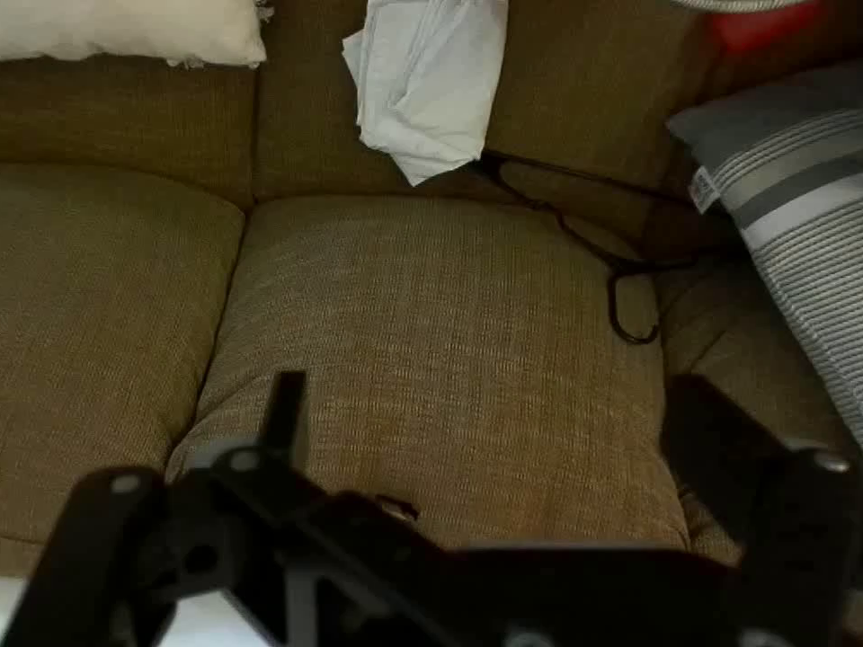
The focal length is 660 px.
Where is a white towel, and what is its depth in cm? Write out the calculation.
Position in the image: (422, 55)
Opposite edges: (357, 93), (494, 93)
Apparent size = 494 − 357 = 137 px
True size ≈ 15.6 cm
Depth = focal length × true size ÷ apparent size = 660 × 15.6 ÷ 137 = 75.2 cm
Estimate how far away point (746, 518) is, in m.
0.127
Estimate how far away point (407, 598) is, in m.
0.076
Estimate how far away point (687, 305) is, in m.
0.788
